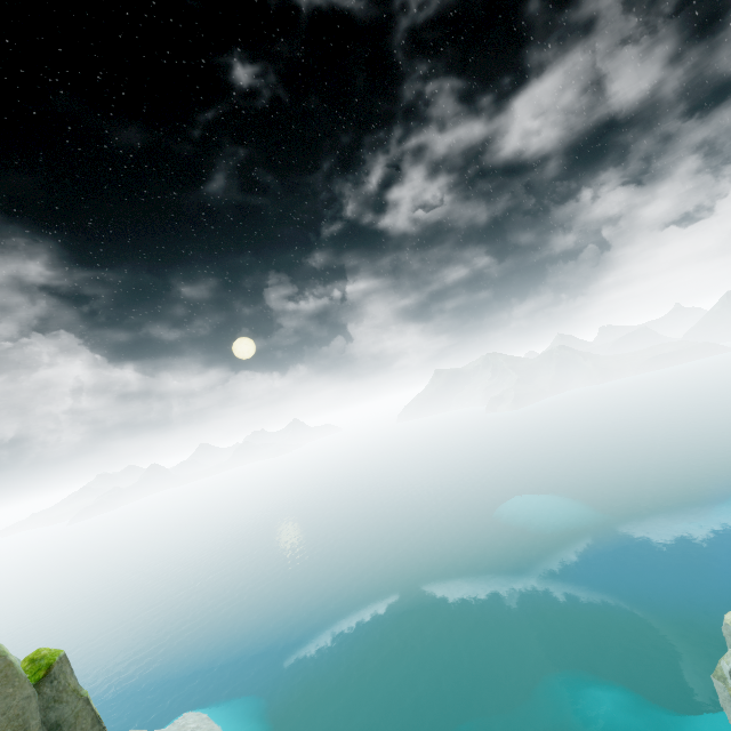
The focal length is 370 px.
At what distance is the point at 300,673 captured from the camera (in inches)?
2520

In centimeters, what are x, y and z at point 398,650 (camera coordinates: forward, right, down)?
(6481, 577, 5053)

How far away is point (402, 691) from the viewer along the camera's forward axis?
189 feet

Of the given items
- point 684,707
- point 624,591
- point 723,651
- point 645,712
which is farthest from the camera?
point 624,591

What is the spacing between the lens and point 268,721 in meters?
51.0

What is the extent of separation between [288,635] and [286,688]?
60.5 feet

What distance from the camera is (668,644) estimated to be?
161 ft

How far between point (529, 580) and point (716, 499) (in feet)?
139

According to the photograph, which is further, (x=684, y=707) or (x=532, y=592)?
(x=532, y=592)

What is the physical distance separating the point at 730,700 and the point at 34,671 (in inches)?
1850

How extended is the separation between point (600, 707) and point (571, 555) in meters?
41.9

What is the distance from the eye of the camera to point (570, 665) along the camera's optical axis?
1841 inches

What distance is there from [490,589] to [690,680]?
112 ft

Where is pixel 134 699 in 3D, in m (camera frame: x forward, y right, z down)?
(72.88, -46.12, 66.61)

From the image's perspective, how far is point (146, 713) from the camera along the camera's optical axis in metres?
67.4

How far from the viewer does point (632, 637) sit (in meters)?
52.2

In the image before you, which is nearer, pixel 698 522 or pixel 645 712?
pixel 645 712

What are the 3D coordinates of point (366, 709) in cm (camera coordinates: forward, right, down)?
(5725, 9, 5394)

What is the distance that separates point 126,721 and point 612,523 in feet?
334

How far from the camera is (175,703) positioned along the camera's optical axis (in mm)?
68062

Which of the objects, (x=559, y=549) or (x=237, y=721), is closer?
(x=237, y=721)

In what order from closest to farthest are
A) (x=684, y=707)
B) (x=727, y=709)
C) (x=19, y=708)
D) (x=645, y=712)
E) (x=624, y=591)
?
(x=19, y=708)
(x=727, y=709)
(x=645, y=712)
(x=684, y=707)
(x=624, y=591)

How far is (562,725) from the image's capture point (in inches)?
1526
